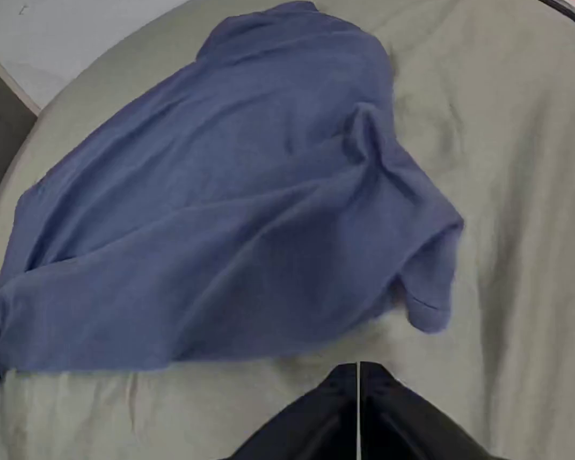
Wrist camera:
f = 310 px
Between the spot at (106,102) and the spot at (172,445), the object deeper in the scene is the spot at (106,102).
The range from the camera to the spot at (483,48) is 22.5cm.
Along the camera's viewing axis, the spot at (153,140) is 32.6cm out.
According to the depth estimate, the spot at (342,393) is 8.2cm from the camera.
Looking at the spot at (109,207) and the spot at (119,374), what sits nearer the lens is the spot at (119,374).
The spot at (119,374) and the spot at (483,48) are 42.6cm apart.
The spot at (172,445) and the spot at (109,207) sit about 23.8cm from each other.
